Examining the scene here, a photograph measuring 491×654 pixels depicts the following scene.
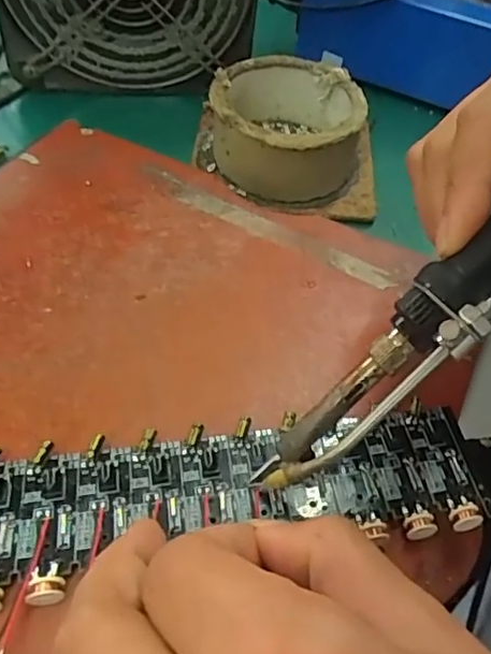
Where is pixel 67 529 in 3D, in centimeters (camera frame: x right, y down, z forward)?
(-5.2, 5.9, 18.9)

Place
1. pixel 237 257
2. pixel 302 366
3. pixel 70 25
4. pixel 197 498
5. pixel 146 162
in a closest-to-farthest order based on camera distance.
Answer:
pixel 197 498, pixel 302 366, pixel 237 257, pixel 146 162, pixel 70 25

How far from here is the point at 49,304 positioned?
243 mm

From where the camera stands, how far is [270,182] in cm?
33.3

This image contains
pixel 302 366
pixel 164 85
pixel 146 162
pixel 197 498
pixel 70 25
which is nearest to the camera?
pixel 197 498

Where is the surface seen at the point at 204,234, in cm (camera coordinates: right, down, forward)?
(-1.8, -4.2, 27.4)

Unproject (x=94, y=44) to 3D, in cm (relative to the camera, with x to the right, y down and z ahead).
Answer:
(-9.1, -17.1, 36.6)

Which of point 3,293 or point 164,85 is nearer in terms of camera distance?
point 3,293

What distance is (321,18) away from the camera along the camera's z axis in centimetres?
39.1

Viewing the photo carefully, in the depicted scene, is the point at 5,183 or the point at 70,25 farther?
the point at 70,25

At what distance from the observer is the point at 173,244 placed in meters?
0.270

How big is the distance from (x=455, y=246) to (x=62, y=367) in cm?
14.3

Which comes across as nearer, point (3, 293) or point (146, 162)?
point (3, 293)

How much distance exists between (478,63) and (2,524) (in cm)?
41.9

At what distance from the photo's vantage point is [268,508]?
7.72 inches

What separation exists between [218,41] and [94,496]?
29.0cm

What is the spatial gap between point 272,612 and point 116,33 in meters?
0.344

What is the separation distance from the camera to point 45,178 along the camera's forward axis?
0.289 metres

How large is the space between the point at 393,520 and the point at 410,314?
0.067 meters

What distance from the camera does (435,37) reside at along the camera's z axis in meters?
0.402

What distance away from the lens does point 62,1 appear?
0.344m

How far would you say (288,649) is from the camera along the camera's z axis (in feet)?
0.371

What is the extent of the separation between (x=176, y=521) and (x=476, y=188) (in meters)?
0.135
